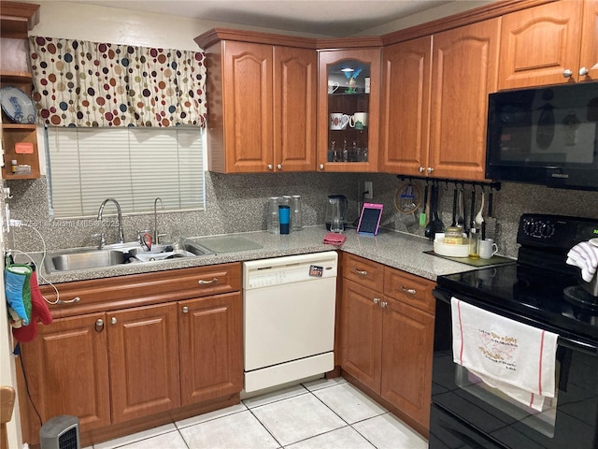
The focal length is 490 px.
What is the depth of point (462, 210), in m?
2.926
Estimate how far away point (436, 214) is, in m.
3.064
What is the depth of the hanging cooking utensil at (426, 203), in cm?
316.4
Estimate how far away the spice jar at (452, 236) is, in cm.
267.4
